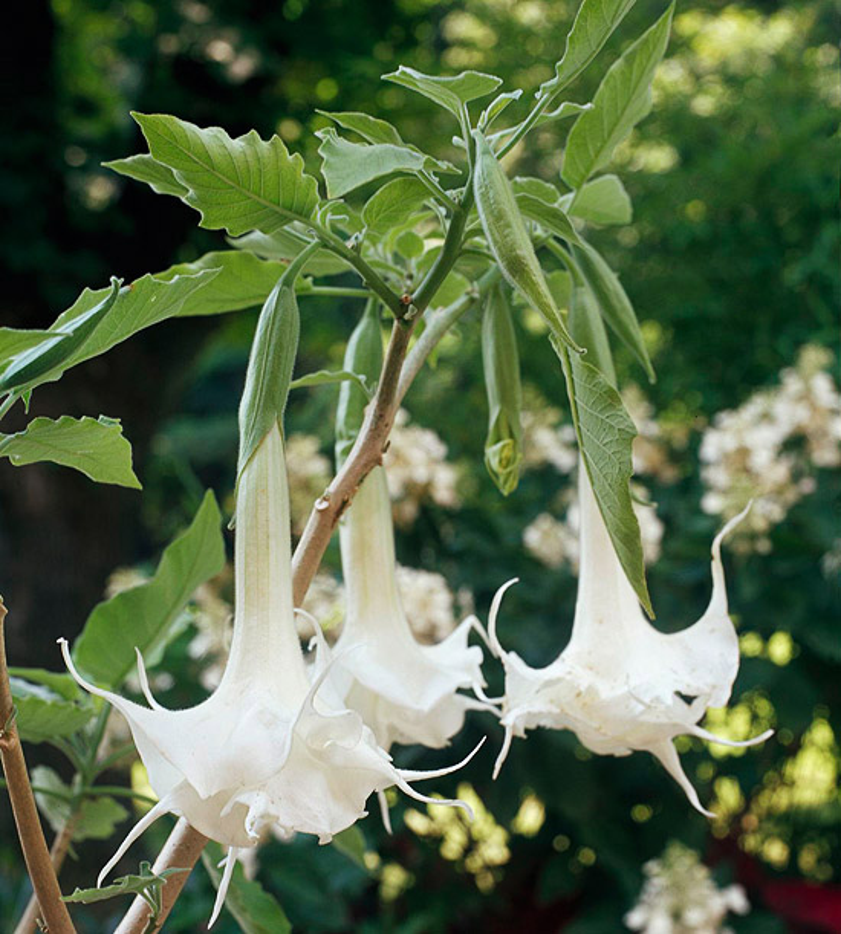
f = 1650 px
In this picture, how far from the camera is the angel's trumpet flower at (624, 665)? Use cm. Around 83.0cm.
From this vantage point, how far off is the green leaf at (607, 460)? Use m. Its depth is about 0.691m.
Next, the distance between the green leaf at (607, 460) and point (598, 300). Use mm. Around 167mm.
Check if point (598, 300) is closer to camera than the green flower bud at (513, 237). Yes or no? No
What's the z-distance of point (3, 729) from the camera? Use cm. 70.3cm.
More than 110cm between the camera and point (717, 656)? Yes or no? No
